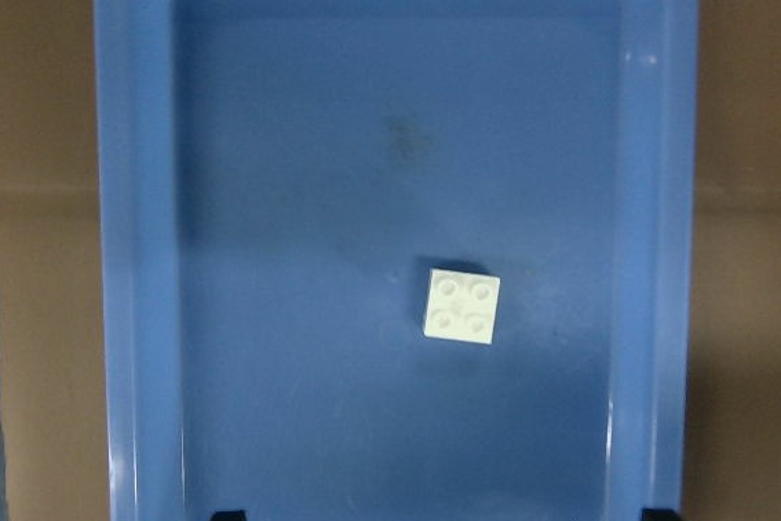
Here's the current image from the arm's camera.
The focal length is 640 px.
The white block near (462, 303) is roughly 1.2 in across.
